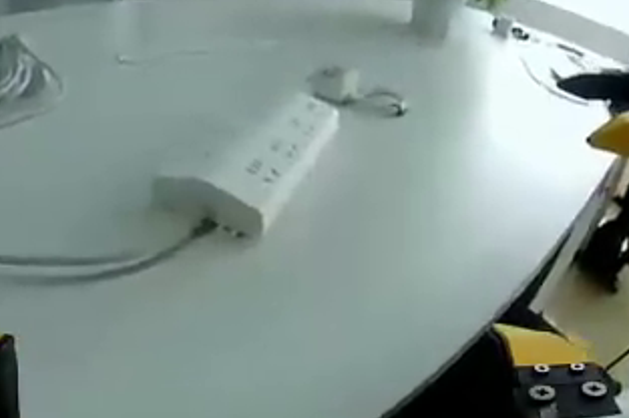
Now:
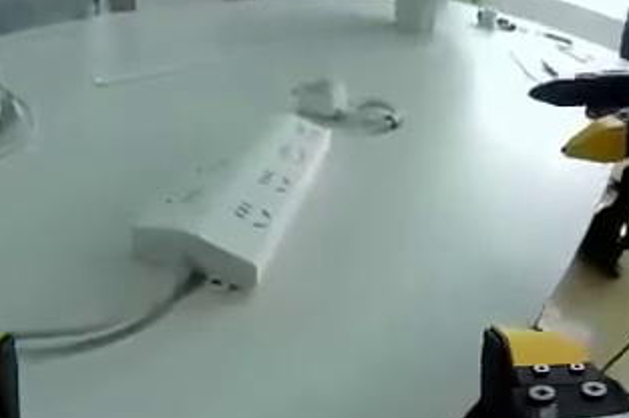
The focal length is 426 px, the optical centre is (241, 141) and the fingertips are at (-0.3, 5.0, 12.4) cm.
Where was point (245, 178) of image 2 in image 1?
[257, 141]
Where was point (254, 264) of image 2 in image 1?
[261, 213]
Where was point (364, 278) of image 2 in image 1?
[363, 237]
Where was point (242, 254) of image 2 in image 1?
[251, 203]
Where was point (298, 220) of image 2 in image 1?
[305, 182]
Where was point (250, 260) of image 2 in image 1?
[258, 209]
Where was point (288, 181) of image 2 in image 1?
[296, 148]
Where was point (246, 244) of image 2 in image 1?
[255, 195]
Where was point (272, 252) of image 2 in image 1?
[278, 207]
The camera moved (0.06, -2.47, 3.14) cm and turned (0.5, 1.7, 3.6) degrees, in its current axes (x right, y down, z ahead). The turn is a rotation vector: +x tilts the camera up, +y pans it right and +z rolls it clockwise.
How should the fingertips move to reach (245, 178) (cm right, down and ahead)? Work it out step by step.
In image 1: (257, 141)
Lens distortion: small
Without the rotation = (257, 141) rotated by (-0.5, -1.7, -3.6) degrees = (244, 144)
Disparity in y = 144 - 178 = -34 px
Pixels from centre = 144 - 141 = 3 px
Depth = (focal length · move down - pixels from centre · move ahead) / disparity = (426 · (-2.47) - 3 · 3.14) / (-34) = (-1052.22 - 9.42) / (-34) = -1061.64 / (-34) = 31.2 cm
Right of the camera = (x - centre x) · depth / focal length = (245 - 241) · 31.2 / 426 = 0.3 cm
Down from the camera = (y - centre y) · depth / focal length = (178 - 141) · 31.2 / 426 = 2.7 cm
Offset = (right, down, depth) - fingertips = (0.3, 2.7, 31.2) - (-0.3, 5.0, 12.4) = (0.6, -2.3, 18.8) cm
Between the fingers? no
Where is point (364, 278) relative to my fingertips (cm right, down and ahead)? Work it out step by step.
In image 1: (363, 237)
Lens distortion: too large to triangulate
Estimated depth ≈ 26.2 cm
Right of the camera ≈ 8.1 cm
Down from the camera ≈ 9.0 cm
Offset = (right, down, depth) - fingertips = (8.1, 9.0, 26.2) - (-0.3, 5.0, 12.4) = (8.4, 4.0, 13.8) cm
Between the fingers? no
